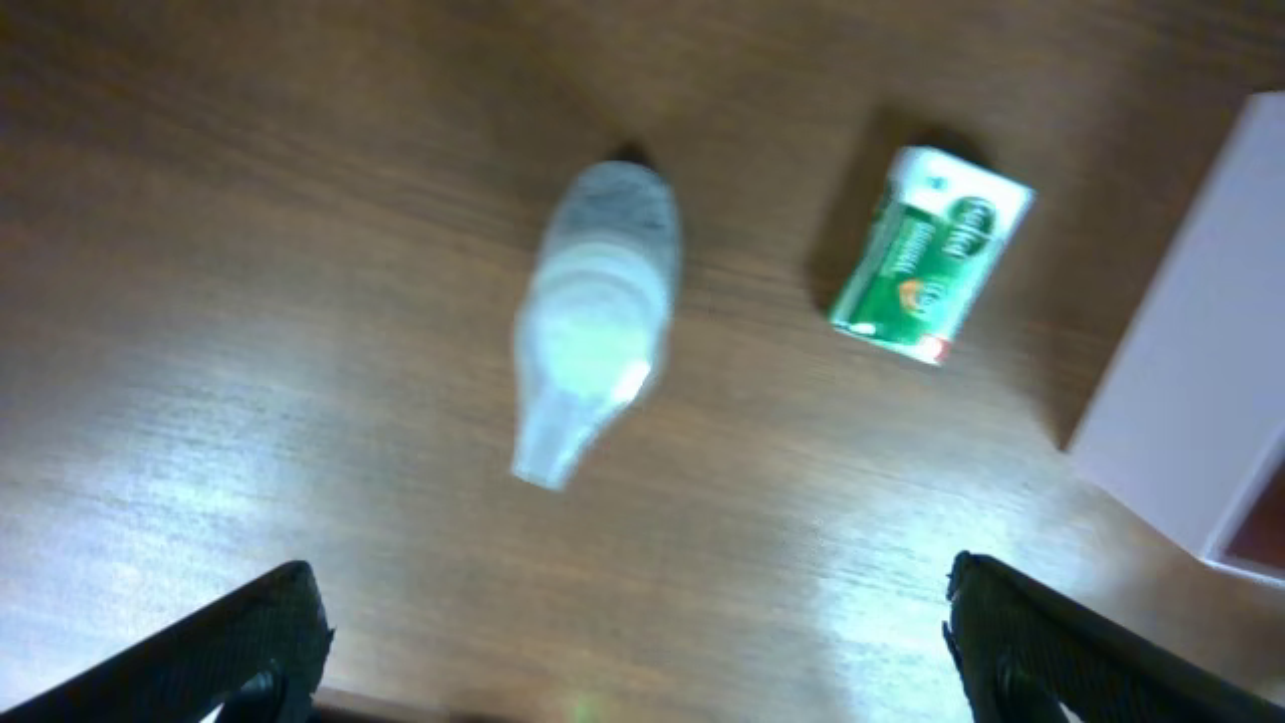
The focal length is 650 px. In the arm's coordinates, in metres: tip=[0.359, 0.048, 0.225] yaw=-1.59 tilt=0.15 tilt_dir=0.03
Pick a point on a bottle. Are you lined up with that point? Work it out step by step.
Bottle: pixel (595, 312)
Where the gripper would land: (647, 286)
Error right in the picture ≈ -0.012 m
Error up in the picture ≈ 0.024 m (measured in the arm's xy plane; from this camera angle, the point appears below the landing spot)
Picture right, in the arm's axes = (cos(yaw), sin(yaw)) = (cos(-1.59), sin(-1.59)) = (-0.019, -1.000)
Picture up, in the arm's axes = (-sin(yaw), cos(yaw)) = (1.000, -0.019)
Move = error right * picture right + error up * picture up = -0.012 * (-0.019, -1.000) + 0.024 * (1.000, -0.019) = (0.024, 0.012) m
Goal = tip + move = (0.359, 0.048) + (0.024, 0.012) = (0.383, 0.060) m
Length of the move = sqrt(0.024^2 + 0.012^2) = 0.027 m
Lined up (within 0.02 m)? 0.027 >= 0.02, so no
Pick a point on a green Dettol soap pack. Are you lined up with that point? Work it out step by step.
Green Dettol soap pack: pixel (952, 207)
Where the gripper would land: (647, 286)
Error right in the picture ≈ 0.132 m
Error up in the picture ≈ 0.043 m
Picture right, in the arm's axes = (cos(yaw), sin(yaw)) = (cos(-1.59), sin(-1.59)) = (-0.019, -1.000)
Picture up, in the arm's axes = (-sin(yaw), cos(yaw)) = (1.000, -0.019)
Move = error right * picture right + error up * picture up = 0.132 * (-0.019, -1.000) + 0.043 * (1.000, -0.019) = (0.040, -0.133) m
Goal = tip + move = (0.359, 0.048) + (0.040, -0.133) = (0.399, -0.085) m
Length of the move = sqrt(0.040^2 + (-0.133)^2) = 0.139 m
Lined up (within 0.02 m)? 0.139 >= 0.02, so no
